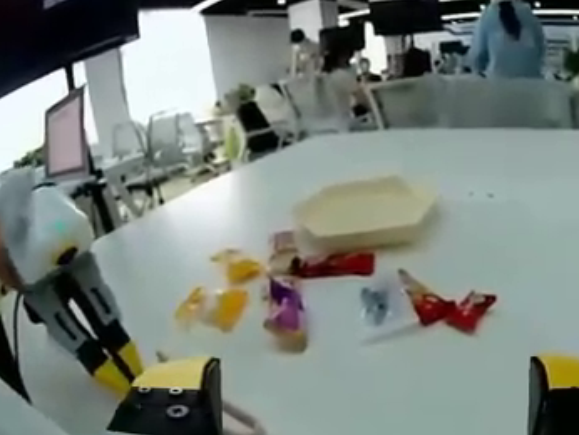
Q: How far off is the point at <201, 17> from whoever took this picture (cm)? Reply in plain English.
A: Roughly 521.1 cm.
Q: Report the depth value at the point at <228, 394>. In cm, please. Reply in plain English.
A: Somewhere near 26.3 cm.
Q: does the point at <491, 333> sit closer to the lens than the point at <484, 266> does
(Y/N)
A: Y.
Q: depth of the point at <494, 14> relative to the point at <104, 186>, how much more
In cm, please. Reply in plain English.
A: Estimated 75.3 cm.
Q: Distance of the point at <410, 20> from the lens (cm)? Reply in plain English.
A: 249.2 cm.
